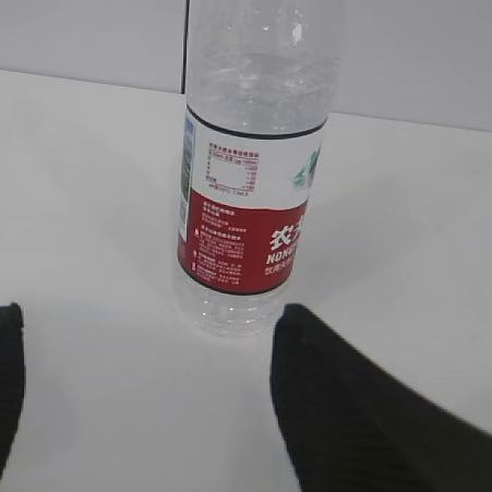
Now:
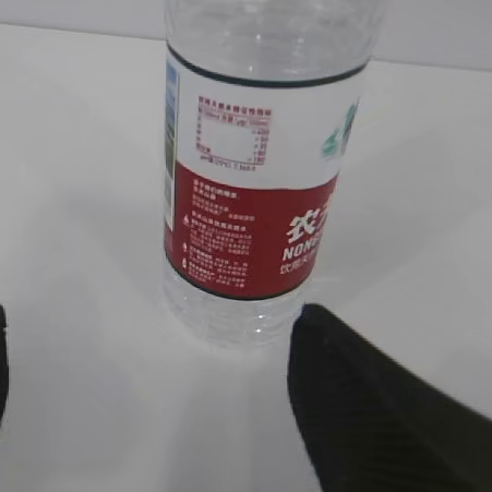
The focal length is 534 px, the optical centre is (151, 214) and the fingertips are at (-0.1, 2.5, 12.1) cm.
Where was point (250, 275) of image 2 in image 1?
[243, 274]
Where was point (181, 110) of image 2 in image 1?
[196, 152]
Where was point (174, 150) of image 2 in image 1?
[189, 179]
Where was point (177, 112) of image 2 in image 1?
[193, 153]
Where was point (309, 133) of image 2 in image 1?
[284, 170]
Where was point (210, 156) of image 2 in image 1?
[216, 184]
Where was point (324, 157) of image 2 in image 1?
[295, 187]
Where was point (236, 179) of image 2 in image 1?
[234, 201]
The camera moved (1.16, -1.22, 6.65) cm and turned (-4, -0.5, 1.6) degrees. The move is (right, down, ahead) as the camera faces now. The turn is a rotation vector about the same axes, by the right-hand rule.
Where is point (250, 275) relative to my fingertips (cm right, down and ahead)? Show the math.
Match in image 1: (243, 274)
Lens distortion: small
With the camera's turn undone = (243, 274) rotated by (4, 0.5, -1.6) degrees = (248, 234)
Parallax in y = 234 - 275 = -41 px
Pixels from centre = 234 - 214 = 20 px
Depth = (focal length · move down - pixels from centre · move ahead) / parallax = (534 · (-1.22) - 20 · 6.65) / (-41) = (-651.48 - 133) / (-41) = -784.48 / (-41) = 19.1 cm
Right of the camera = (x - centre x) · depth / focal length = (250 - 151) · 19.1 / 534 = 3.5 cm
Down from the camera = (y - centre y) · depth / focal length = (275 - 214) · 19.1 / 534 = 2.2 cm
Offset = (right, down, depth) - fingertips = (3.5, 2.2, 19.1) - (-0.1, 2.5, 12.1) = (3.6, -0.3, 7.0) cm
Between the fingers? no
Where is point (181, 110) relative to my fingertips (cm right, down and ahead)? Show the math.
Match in image 1: (196, 152)
Lens distortion: small
With the camera's turn undone = (196, 152) rotated by (4, 0.5, -1.6) degrees = (199, 112)
Parallax in x = 199 - 181 = 18 px
Pixels from centre = 199 - 151 = 48 px
Depth = (focal length · move right - pixels from centre · move ahead) / parallax = (534 · 1.16 - 48 · 6.65) / 18 = (619.44 - 319.2) / 18 = 300.24 / 18 = 16.7 cm
Right of the camera = (x - centre x) · depth / focal length = (181 - 151) · 16.7 / 534 = 0.9 cm
Down from the camera = (y - centre y) · depth / focal length = (110 - 214) · 16.7 / 534 = -3.3 cm
Offset = (right, down, depth) - fingertips = (0.9, -3.3, 16.7) - (-0.1, 2.5, 12.1) = (1.0, -5.8, 4.6) cm
Between the fingers? no
